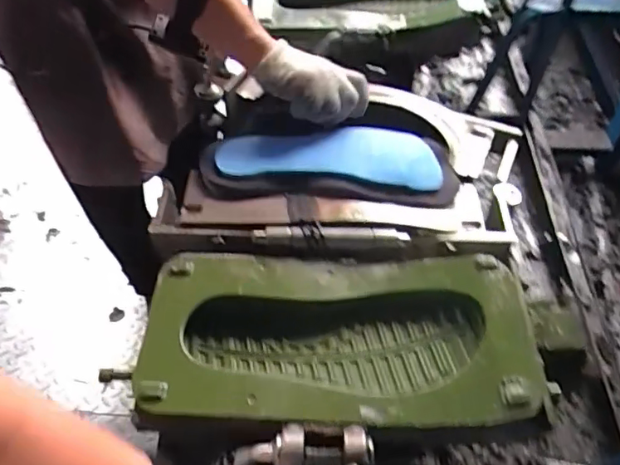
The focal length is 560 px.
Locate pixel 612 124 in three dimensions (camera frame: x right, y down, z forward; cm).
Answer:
(96.7, -34.6, 177.3)

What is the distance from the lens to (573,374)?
0.49 metres

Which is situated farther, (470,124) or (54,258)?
(54,258)

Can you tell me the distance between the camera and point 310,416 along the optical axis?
0.47 meters

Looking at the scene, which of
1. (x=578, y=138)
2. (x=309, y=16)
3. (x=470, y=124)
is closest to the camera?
(x=470, y=124)

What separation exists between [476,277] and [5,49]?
0.83 m

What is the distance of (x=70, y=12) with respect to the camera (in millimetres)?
848

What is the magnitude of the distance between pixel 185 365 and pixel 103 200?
78.6 centimetres

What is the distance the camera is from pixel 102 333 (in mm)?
1476

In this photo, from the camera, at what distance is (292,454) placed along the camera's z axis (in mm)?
438

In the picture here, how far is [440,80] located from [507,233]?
544 mm

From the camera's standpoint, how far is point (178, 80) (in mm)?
1120

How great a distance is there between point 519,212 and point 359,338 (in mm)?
392

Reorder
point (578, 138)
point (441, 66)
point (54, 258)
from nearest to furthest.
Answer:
point (441, 66) < point (54, 258) < point (578, 138)

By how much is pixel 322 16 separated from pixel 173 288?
1.751 ft

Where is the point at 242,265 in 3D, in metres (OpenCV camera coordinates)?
(-0.069, 0.034, 0.572)

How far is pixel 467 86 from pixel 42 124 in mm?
774

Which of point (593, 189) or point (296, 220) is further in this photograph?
point (593, 189)

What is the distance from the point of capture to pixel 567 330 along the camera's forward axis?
0.52 m

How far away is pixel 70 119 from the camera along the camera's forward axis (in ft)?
3.26

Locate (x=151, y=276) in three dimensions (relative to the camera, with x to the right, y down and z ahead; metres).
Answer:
(-0.399, 0.110, 1.398)

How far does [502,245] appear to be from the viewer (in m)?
0.61
